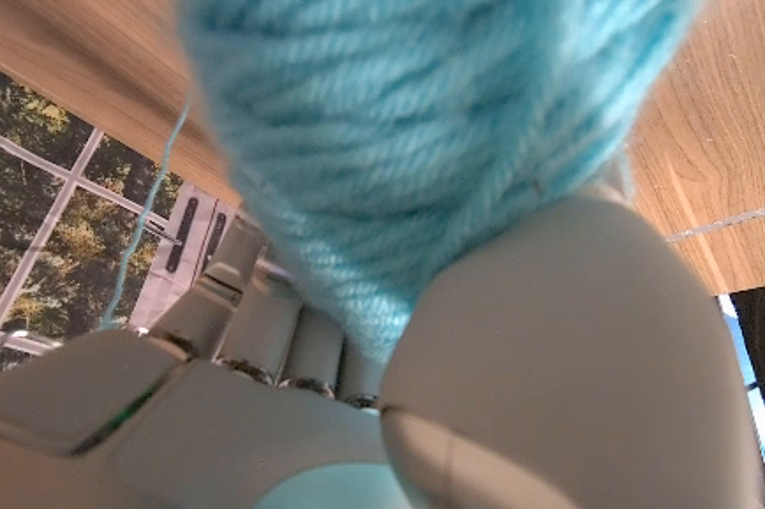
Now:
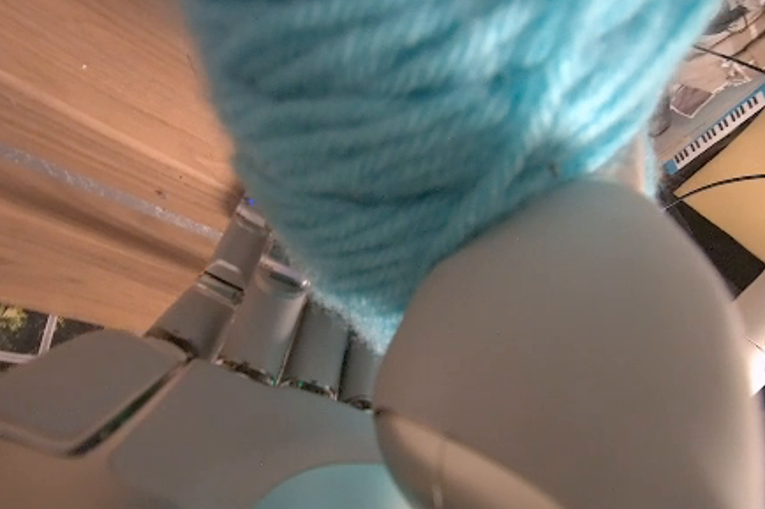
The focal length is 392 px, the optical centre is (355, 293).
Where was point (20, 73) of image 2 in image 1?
out of view
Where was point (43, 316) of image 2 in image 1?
[87, 126]
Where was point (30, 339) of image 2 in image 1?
[67, 151]
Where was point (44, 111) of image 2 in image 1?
out of view
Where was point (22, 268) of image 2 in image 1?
[60, 55]
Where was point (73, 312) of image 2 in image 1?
[120, 133]
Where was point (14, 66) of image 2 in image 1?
out of view
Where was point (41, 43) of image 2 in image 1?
out of view
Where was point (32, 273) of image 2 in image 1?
[73, 66]
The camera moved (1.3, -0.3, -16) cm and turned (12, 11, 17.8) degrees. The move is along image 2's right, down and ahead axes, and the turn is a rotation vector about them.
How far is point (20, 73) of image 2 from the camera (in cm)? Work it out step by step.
In image 1: out of view, so can't triangulate
Depth: about 39.3 cm
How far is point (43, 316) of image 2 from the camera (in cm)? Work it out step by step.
In image 1: (87, 126)
Lens distortion: small, but non-square pixels can throw off triangulation
Depth: about 62.3 cm
